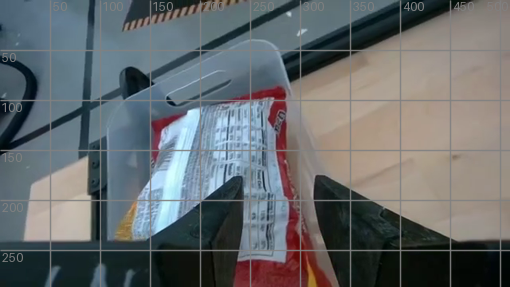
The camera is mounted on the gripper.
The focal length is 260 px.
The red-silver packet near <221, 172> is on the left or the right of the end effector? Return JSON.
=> {"result": "left"}
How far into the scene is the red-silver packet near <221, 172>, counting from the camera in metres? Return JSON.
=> {"result_m": 0.150}
